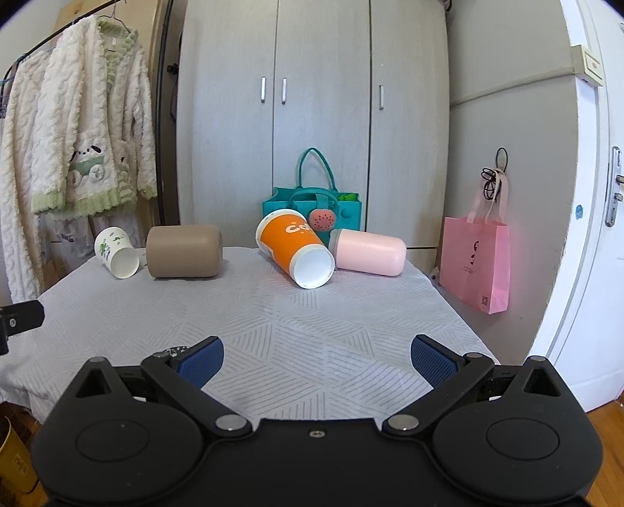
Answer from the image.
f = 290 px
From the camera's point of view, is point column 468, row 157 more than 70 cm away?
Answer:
Yes
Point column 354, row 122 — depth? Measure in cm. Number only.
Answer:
97.5
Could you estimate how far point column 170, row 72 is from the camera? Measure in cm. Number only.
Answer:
103.5
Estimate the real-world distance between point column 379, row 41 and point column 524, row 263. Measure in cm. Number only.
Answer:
93.3
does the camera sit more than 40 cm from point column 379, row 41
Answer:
Yes
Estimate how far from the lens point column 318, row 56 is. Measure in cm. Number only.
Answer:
87.7
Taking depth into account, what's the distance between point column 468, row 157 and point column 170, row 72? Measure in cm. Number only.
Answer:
133.7
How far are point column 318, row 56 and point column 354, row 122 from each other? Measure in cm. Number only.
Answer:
28.7
